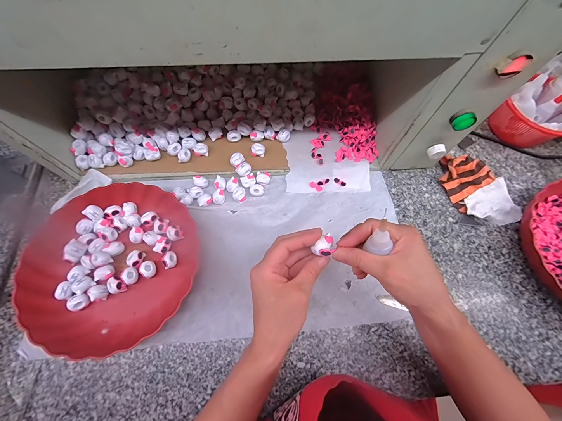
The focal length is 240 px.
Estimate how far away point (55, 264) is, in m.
0.339
